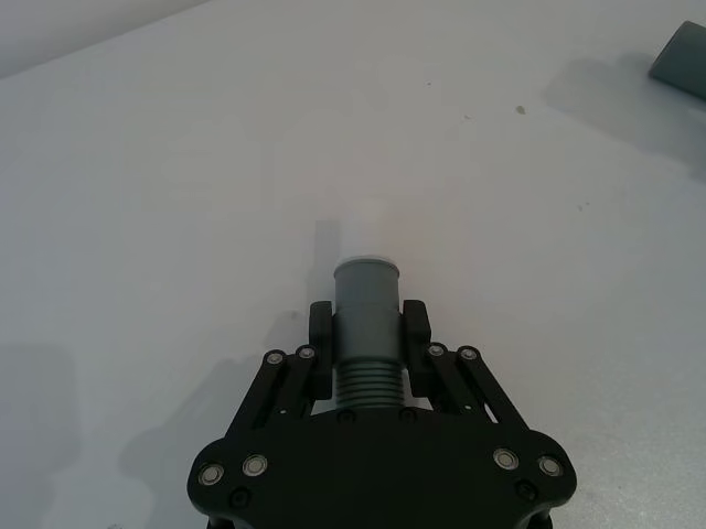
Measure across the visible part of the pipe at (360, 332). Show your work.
Actual span ≈ 2.3 cm
Opposite edges: (336, 333), (400, 332)
Span in pixels = sqrt((400 - 336)^2 + (333 - 332)^2) = 64 px
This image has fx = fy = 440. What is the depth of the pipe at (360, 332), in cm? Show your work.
Distance = focal length * actual span / span in pixels = 440 * 2.3 / 64 = 15.8 cm
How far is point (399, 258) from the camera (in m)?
0.184
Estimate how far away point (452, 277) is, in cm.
18.2
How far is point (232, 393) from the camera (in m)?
0.161
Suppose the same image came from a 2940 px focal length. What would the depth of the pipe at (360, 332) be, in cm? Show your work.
Distance = focal length * actual span / span in pixels = 2940 * 2.3 / 64 = 105.7 cm
